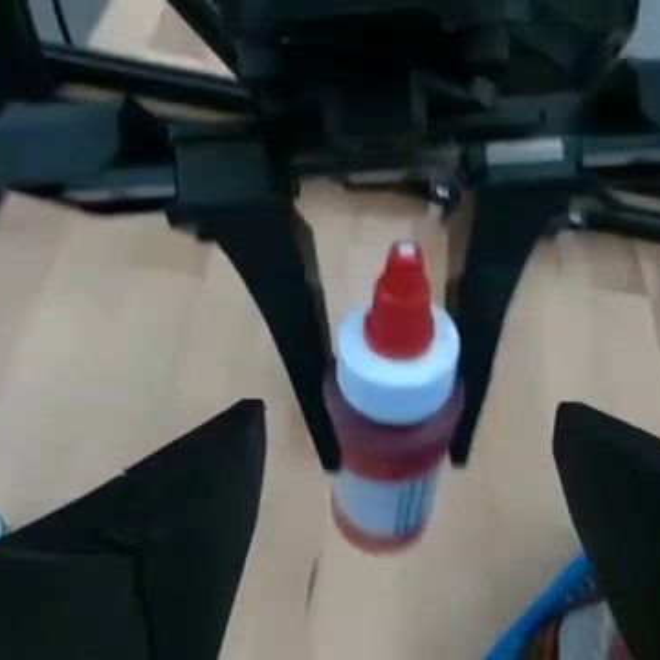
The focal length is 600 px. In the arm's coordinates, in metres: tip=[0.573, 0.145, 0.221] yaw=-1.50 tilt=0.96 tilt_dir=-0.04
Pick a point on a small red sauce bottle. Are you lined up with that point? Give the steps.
Small red sauce bottle: pixel (395, 402)
Spot straight below the gripper: (365, 515)
Gap right in the picture ≈ -0.001 m
Gap up in the picture ≈ 0.012 m
Picture right, in the arm's axes = (cos(yaw), sin(yaw)) = (cos(-1.50), sin(-1.50)) = (0.071, -0.997)
Picture up, in the arm's axes = (-sin(yaw), cos(yaw)) = (0.997, 0.071)
Move = gap right × picture right + gap up × picture up = -0.001 × (0.071, -0.997) + 0.012 × (0.997, 0.071) = (0.012, 0.002) m
Target = tip + move = (0.573, 0.145) + (0.012, 0.002) = (0.585, 0.147) m
Length of the move = √(0.012² + 0.002²) = 0.012 m
Lined up (within 0.02 m)? 0.012 < 0.02, so yes
